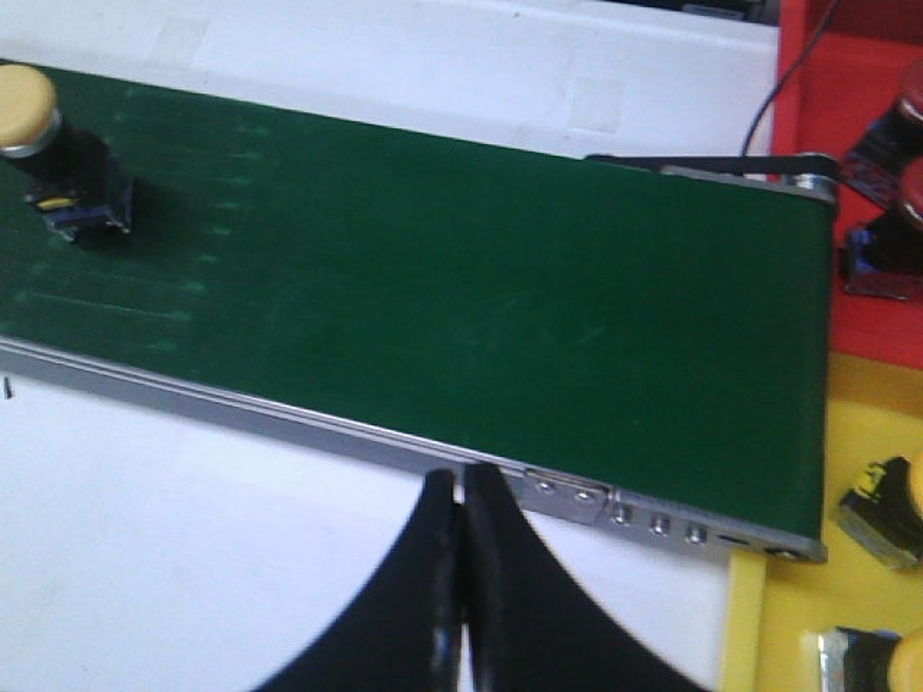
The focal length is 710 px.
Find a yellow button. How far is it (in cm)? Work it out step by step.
Position in the image: (26, 92)
Edges: (28, 67), (28, 143)
Size in the image = 143 - 67 = 76 px
Physical size ≈ 3.0 cm
Distance = focal length × physical size / size in the image = 710 × 3.0 / 76 = 28.0 cm
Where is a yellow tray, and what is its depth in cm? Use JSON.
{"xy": [783, 604], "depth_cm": 31.4}
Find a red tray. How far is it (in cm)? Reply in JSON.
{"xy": [844, 87], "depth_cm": 43.2}
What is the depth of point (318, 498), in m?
0.347
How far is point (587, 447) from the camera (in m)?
0.279
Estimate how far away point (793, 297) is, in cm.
30.1
